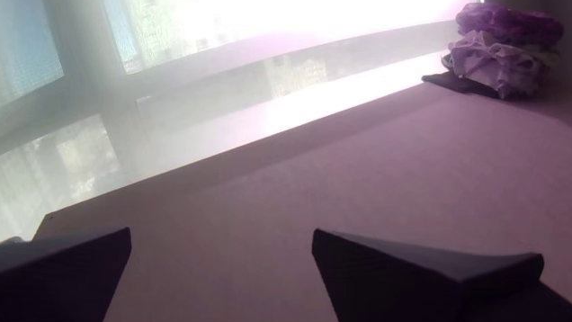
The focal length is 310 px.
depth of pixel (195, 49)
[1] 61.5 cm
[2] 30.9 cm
1
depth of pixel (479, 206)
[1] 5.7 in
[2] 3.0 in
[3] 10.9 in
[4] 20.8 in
3
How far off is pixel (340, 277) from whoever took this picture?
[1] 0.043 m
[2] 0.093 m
2
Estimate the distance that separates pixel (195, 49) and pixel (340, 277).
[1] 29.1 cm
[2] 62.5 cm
2
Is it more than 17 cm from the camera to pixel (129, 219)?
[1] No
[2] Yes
2
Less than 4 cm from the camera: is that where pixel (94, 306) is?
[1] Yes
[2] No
2
